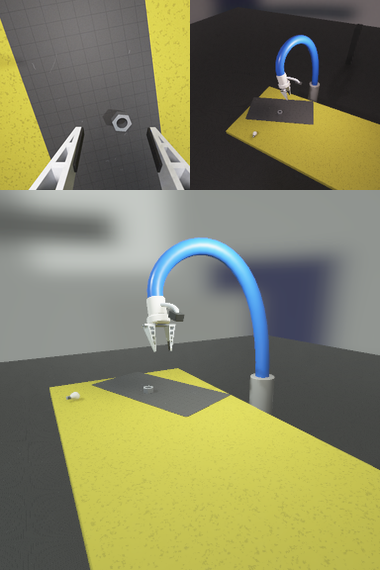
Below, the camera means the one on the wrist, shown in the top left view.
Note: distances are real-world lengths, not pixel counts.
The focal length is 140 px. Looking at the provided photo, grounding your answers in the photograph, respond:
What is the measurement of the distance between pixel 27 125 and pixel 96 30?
0.211 m

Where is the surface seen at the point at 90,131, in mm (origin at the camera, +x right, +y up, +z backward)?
(-9, -71, -272)

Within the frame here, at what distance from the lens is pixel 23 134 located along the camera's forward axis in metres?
0.275

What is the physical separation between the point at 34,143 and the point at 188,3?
0.376 meters

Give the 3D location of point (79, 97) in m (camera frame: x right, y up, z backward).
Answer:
(-0.028, -0.005, -0.256)

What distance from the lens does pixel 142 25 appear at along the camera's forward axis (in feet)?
0.743

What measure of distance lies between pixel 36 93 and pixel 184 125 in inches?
11.61

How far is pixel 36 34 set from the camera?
23.2 cm

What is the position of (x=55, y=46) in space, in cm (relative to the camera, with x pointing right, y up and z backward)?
(-6.5, 8.0, -23.6)

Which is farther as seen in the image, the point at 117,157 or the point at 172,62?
the point at 117,157

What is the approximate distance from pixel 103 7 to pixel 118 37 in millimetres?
52

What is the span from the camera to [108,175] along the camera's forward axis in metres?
0.296

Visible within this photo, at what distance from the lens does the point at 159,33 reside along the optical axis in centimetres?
23.0

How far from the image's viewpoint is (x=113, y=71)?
0.803 feet

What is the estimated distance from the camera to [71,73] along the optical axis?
24.6 centimetres

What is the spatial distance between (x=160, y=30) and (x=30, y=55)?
225 millimetres

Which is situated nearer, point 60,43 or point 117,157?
point 60,43

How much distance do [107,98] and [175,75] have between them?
13.6 centimetres

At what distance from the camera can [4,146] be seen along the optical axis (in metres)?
0.281

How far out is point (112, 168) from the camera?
29.2 centimetres
